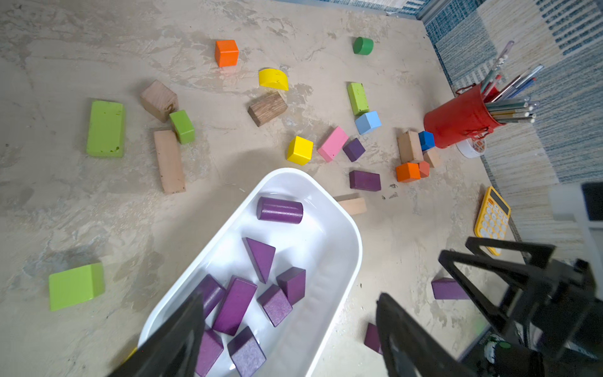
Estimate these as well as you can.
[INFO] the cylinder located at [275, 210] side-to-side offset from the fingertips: Left 2 cm.
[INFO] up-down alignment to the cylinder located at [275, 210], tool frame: Down 7 cm.
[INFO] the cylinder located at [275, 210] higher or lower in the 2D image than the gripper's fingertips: Higher.
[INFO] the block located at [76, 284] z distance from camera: 19 cm.
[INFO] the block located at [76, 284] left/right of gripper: Left.
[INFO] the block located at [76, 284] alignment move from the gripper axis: Left 19 cm, down 7 cm.
